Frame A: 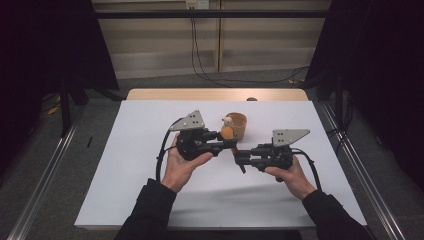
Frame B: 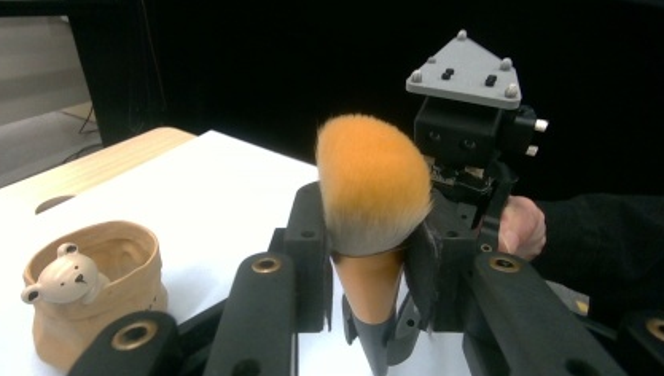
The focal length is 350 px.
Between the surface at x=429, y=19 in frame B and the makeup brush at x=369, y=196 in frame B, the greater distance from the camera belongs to the surface at x=429, y=19 in frame B.
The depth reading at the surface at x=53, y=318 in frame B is 20.7 cm.
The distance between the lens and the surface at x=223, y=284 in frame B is 32.4 cm.
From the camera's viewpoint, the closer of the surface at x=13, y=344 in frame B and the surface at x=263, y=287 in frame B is the surface at x=263, y=287 in frame B.
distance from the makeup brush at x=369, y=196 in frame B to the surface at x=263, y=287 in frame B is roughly 3.3 cm
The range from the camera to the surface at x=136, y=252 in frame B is 27.0 cm.
